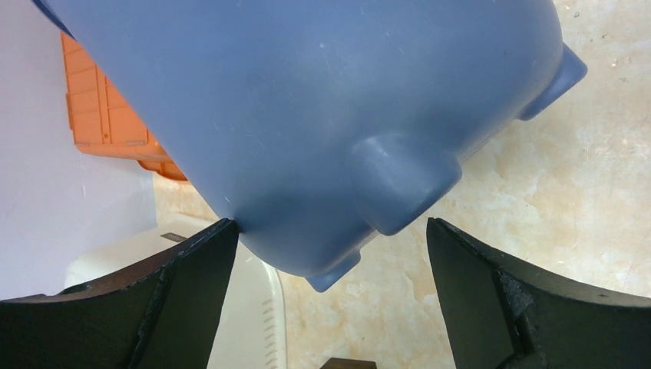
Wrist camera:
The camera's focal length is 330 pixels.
Input: How far is the orange bin at pixel 111,134 displaced sideways from the gripper fingers?
Output: 26.2 centimeters left
Input: How far away does the orange bin at pixel 111,134 sit from the point where this was shot?
Output: about 39.2 centimeters
